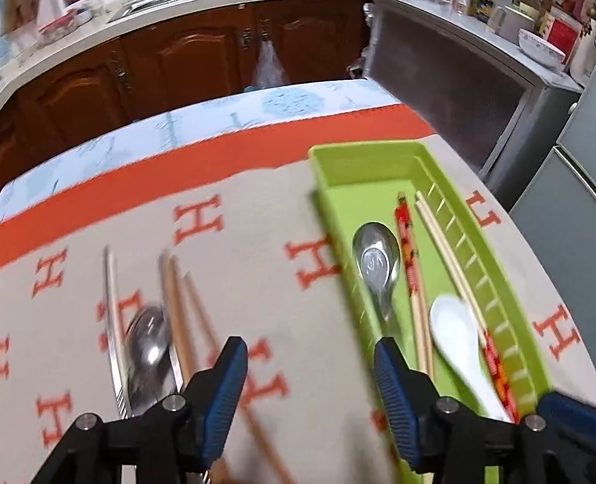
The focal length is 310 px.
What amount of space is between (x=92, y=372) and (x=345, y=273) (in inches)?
8.82

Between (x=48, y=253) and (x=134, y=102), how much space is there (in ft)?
2.296

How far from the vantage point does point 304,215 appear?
28.3 centimetres

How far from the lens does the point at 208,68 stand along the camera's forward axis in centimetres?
79.3

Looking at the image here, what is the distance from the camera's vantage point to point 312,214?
0.284m

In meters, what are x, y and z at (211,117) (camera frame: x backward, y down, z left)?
(-0.396, -0.176, 0.120)

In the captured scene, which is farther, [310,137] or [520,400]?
[310,137]

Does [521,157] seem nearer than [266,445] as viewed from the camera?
No

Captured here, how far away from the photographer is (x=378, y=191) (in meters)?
0.301

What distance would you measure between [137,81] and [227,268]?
0.796 meters

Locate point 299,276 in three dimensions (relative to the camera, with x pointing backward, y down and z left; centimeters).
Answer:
(-24.6, 2.8, -0.1)

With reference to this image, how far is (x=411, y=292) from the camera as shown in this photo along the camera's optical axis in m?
0.233

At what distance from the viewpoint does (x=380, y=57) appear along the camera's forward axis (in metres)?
0.838

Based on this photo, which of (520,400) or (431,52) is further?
(431,52)

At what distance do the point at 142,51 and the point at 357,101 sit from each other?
656mm

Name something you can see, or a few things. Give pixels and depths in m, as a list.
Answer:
- green tray [517, 329]: 0.180 m
- steel spoon [378, 262]: 0.240 m
- table [259, 249]: 0.261 m

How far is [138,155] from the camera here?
0.354m

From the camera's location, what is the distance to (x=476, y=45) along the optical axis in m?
0.493
